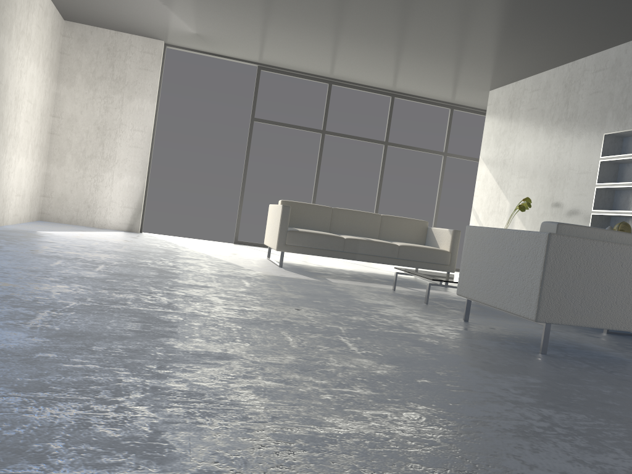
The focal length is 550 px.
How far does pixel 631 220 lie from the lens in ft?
16.3

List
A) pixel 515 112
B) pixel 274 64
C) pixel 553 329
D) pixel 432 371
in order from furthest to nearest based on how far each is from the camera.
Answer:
pixel 274 64
pixel 515 112
pixel 553 329
pixel 432 371

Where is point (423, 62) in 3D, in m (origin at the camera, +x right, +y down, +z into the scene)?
(1.26, -2.05, 6.42)

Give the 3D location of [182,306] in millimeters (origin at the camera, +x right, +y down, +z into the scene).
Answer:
(-638, 331, 2612)

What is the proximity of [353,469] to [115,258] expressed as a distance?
335 centimetres

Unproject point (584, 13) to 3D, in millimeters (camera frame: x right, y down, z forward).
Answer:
(2223, -1855, 4538)

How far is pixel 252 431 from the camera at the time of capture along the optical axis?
125 centimetres

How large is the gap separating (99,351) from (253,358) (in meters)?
0.49

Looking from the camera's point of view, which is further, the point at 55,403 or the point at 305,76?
the point at 305,76

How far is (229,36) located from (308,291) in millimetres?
3950

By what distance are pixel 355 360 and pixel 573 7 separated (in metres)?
3.87

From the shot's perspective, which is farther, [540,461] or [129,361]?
[129,361]

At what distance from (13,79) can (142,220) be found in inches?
97.5

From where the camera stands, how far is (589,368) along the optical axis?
2492mm

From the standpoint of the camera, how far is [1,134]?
16.6 feet

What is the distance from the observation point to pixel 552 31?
5.01m

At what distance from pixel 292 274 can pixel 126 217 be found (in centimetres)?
330

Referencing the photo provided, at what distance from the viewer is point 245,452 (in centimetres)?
114

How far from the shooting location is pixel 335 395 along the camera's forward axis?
1.59 metres

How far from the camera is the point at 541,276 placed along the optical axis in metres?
2.64

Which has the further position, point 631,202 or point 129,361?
point 631,202

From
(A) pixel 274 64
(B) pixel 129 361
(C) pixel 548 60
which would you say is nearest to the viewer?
(B) pixel 129 361

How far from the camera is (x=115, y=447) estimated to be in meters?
1.08
